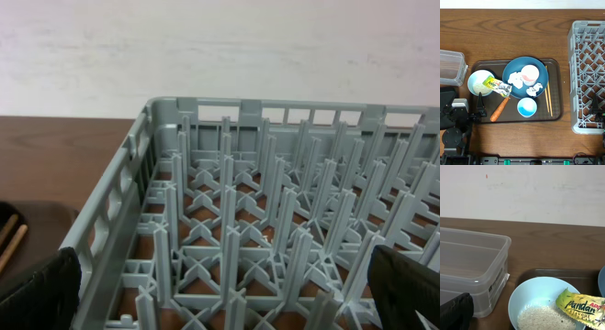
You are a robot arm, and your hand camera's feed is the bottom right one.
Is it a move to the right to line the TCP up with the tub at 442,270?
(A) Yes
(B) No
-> B
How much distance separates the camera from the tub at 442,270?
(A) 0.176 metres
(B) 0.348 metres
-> B
